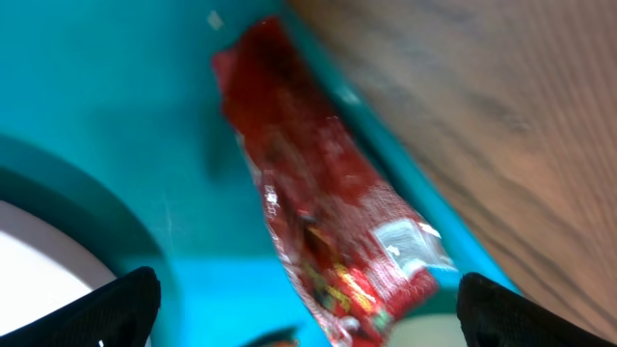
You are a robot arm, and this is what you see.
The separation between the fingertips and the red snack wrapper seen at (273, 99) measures 6.0 cm.
